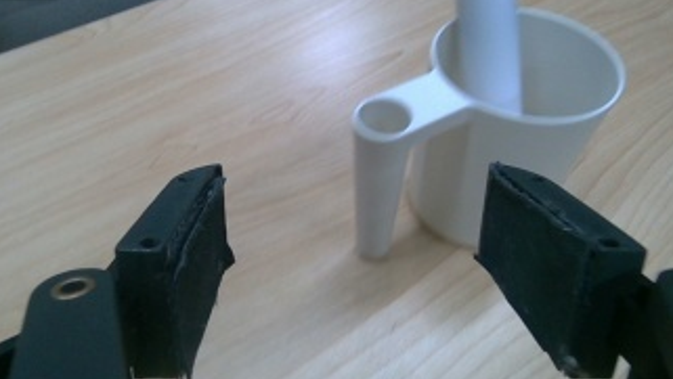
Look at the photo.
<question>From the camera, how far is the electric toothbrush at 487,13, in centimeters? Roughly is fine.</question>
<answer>18 cm</answer>
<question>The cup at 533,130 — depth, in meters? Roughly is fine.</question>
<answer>0.17 m</answer>
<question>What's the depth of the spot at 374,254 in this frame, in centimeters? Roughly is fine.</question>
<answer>24 cm</answer>
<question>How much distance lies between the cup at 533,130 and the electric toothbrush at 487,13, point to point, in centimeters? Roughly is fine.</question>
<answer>5 cm</answer>
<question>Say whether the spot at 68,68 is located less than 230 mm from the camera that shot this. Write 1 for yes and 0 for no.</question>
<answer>0</answer>
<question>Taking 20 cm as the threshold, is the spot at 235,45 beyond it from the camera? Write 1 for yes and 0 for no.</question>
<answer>1</answer>
